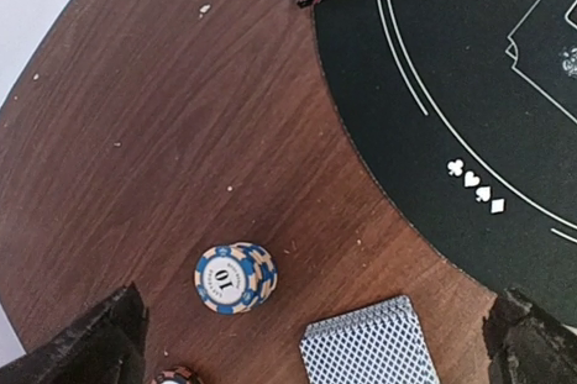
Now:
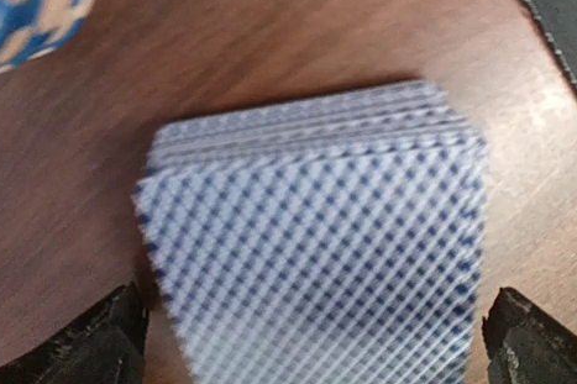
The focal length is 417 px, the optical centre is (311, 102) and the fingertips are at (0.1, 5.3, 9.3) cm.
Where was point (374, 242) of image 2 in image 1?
[388, 359]
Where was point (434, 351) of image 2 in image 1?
out of view
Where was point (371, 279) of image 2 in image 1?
[391, 373]
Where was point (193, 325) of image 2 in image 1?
out of view
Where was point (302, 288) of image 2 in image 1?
[366, 379]
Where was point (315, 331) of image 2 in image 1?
out of view
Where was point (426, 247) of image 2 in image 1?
[409, 359]
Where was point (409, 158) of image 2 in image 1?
[394, 323]
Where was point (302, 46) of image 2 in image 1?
[355, 291]
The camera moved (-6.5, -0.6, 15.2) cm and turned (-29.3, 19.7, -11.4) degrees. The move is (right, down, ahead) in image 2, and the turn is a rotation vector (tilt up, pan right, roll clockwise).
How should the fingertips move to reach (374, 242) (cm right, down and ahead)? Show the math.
Same point in image 1: (388, 359)
Lens distortion: large, but it has little effect on this depth
With the camera's turn undone = (388, 359) rotated by (29.3, -19.7, 11.4) degrees = (215, 115)
Parallax in x = 215 − 374 = -159 px
Pixels from centre = 215 − 311 = -96 px
Depth = (focal length × move right − pixels from centre × move ahead) ÷ parallax = (417 × (-6.5) − (-96) × 15.2) ÷ (-159) = (-2710.5 − (-1459.2)) ÷ (-159) = -1251.3 ÷ (-159) = 7.9 cm
Right of the camera ≈ 1.2 cm
Down from the camera ≈ 2.8 cm
Offset = (right, down, depth) − fingertips = (1.2, 2.8, 7.9) − (0.1, 5.3, 9.3) = (1.1, -2.5, -1.4) cm
Between the fingers? no
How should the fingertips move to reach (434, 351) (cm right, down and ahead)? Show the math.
Same point in image 1: out of view, so can't triangulate
Estimated depth ≈ 8.3 cm
Right of the camera ≈ 2.9 cm
Down from the camera ≈ 5.9 cm
Offset = (right, down, depth) − fingertips = (2.9, 5.9, 8.3) − (0.1, 5.3, 9.3) = (2.8, 0.6, -1.0) cm
Between the fingers? maybe
